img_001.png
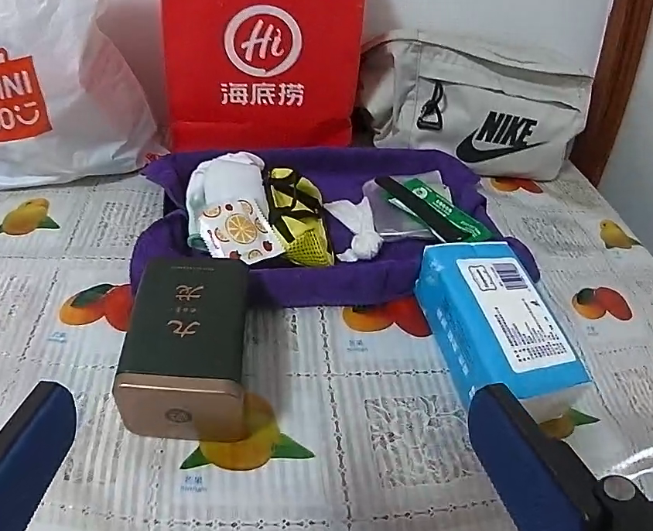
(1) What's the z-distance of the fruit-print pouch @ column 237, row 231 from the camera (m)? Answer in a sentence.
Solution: I'd estimate 0.393 meters.
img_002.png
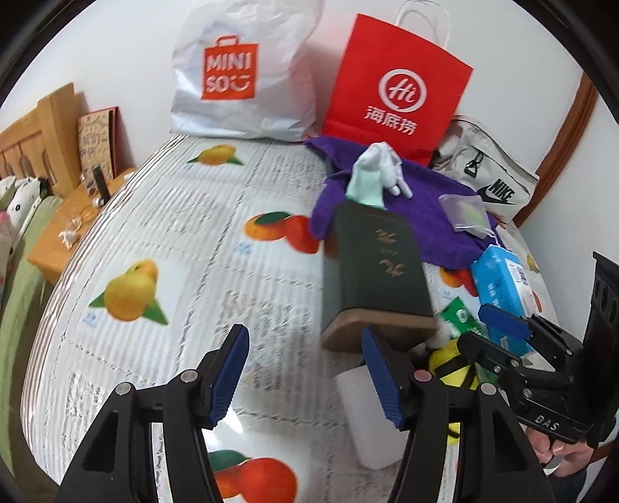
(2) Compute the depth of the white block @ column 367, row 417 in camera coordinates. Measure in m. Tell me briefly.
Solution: 0.133 meters from the camera.
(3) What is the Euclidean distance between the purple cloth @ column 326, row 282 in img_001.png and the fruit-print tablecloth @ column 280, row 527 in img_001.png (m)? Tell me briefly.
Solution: 0.199 meters or so.
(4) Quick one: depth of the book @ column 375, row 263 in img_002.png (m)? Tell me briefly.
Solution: About 0.171 meters.
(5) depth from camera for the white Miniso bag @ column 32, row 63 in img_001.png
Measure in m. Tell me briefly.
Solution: Around 0.366 meters.
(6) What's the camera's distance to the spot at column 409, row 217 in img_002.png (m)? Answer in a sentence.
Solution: It's 0.321 meters away.
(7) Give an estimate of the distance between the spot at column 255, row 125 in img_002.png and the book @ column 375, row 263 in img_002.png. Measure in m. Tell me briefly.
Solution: 0.289 meters or so.
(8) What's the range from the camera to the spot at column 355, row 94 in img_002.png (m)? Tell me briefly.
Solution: Roughly 0.323 meters from the viewpoint.
